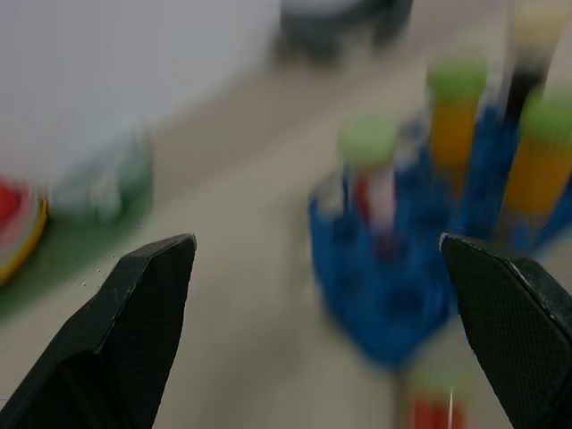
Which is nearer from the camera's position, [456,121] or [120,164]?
[456,121]

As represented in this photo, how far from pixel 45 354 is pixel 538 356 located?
84 mm

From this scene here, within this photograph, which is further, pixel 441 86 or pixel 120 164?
pixel 120 164

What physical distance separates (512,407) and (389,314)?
0.17m

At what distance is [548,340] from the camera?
0.06 metres

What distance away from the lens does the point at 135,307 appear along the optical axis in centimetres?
6.5

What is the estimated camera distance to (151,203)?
408 mm

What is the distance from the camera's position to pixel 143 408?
6.7 centimetres

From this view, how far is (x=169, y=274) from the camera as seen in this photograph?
0.08 m

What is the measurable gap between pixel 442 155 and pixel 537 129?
0.07 m

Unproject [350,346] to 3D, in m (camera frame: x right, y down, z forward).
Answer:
(0.043, 0.089, 0.238)

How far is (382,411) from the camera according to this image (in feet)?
0.68

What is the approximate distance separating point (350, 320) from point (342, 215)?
76 millimetres

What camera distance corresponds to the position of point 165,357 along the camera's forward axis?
7.8 centimetres

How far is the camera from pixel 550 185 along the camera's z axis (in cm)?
19.3

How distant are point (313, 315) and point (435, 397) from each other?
9.5 centimetres

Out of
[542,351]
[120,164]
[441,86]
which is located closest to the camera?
[542,351]

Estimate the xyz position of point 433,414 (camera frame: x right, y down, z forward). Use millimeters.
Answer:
(80, 108, 190)

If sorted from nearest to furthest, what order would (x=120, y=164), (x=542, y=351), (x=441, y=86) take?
(x=542, y=351), (x=441, y=86), (x=120, y=164)

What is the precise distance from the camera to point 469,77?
0.673ft

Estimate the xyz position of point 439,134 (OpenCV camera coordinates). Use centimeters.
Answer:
(10.4, -5.5, 24.0)

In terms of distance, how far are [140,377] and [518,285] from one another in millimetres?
74
